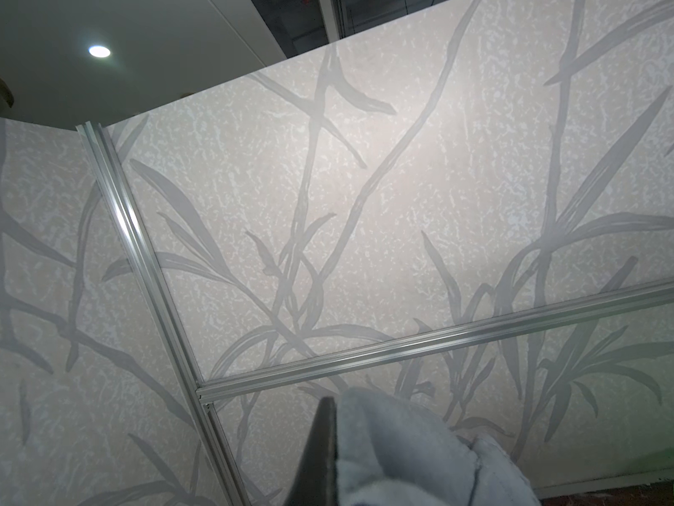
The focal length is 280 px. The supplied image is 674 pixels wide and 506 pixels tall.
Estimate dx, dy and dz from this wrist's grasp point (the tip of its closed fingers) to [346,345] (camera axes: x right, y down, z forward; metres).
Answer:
(0.021, 0.138, 0.524)

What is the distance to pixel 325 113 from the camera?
1.710ft

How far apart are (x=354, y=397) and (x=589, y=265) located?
66.1 centimetres

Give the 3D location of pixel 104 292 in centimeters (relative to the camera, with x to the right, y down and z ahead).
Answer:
(-41.5, 6.6, 51.1)

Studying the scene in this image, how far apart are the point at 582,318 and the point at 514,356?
0.141 m

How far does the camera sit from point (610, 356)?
0.578 meters

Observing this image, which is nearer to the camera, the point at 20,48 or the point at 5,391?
the point at 5,391

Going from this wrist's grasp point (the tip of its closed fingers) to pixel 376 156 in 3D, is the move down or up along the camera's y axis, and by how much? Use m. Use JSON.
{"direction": "up", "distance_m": 0.219}

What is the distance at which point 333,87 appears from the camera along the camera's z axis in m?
0.510

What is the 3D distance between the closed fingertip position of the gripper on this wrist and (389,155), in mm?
498

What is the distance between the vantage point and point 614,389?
0.591 metres

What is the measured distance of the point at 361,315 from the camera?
60.3cm

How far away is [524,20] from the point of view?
0.466 meters

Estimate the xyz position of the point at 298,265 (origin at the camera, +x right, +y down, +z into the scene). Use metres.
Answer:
(-0.081, 0.024, 0.590)

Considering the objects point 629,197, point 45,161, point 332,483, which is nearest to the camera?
point 332,483

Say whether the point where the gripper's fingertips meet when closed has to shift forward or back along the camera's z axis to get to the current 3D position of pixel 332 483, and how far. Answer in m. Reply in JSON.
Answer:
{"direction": "back", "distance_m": 0.027}

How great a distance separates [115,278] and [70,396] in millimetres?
193

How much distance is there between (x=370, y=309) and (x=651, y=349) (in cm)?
57.1

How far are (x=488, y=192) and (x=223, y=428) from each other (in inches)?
29.95

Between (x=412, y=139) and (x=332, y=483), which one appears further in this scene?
(x=412, y=139)

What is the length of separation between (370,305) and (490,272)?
0.246 m

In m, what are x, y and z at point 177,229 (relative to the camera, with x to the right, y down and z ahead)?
(-0.330, -0.046, 0.590)

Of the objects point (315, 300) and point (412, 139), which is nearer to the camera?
point (412, 139)

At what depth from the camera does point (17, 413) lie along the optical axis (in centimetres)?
36.7

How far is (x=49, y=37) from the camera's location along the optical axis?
176.6 centimetres

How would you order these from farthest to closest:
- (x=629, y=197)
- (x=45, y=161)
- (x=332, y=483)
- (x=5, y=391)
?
(x=629, y=197) → (x=45, y=161) → (x=5, y=391) → (x=332, y=483)

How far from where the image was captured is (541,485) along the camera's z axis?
635 mm
